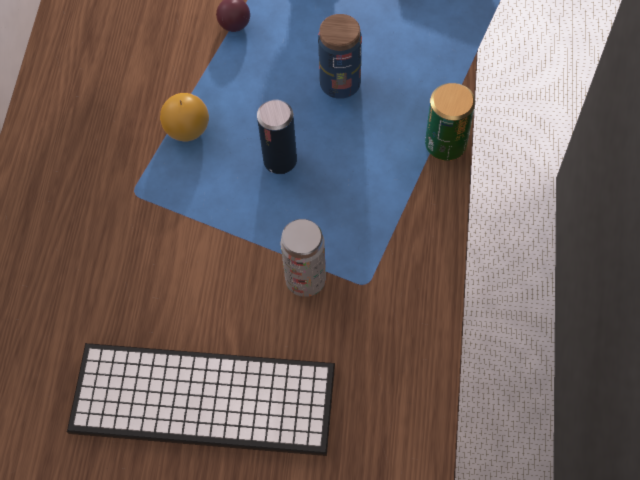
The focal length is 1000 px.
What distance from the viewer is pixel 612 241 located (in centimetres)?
174.3

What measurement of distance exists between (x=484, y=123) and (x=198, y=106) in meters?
1.125

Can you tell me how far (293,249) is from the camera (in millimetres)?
1349

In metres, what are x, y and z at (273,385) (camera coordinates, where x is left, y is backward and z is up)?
(0.065, -1.394, -0.202)

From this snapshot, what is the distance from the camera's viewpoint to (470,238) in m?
2.359

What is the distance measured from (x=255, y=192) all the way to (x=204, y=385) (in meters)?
0.321

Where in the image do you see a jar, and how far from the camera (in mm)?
(340,56), 1521 mm

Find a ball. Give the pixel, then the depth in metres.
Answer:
(233, 15), 1.647 metres

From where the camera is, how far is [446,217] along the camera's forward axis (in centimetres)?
152.6

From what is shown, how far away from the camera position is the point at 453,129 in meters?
1.486

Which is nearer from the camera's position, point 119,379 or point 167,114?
point 119,379

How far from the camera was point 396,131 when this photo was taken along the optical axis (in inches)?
62.87

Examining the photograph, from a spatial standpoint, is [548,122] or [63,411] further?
[548,122]

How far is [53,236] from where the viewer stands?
152.7 cm

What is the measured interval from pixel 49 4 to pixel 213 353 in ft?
2.354

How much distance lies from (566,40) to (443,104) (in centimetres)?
127.0

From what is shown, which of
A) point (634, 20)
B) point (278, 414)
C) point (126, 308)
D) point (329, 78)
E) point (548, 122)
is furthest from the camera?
point (548, 122)

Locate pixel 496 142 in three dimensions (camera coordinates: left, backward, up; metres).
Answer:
(-0.435, -2.476, 0.240)

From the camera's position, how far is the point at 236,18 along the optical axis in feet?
5.413
